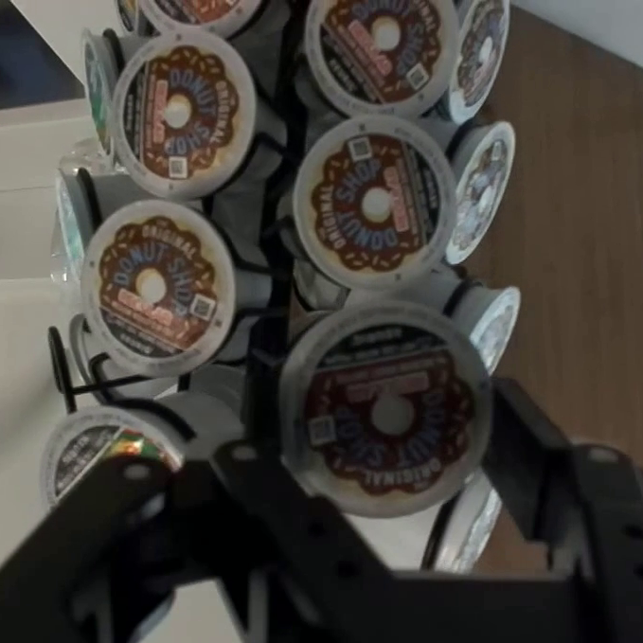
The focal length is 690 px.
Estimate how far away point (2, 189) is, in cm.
72.7
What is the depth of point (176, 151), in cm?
19.1
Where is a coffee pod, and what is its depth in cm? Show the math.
Position in the image: (386, 378)
Endpoints: (384, 299), (384, 517)
Apparent size = 517 - 299 = 218 px
Physical size ≈ 5.0 cm
Distance from the camera = focal length · physical size / apparent size = 690 · 5.0 / 218 = 15.8 cm
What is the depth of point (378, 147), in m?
0.176
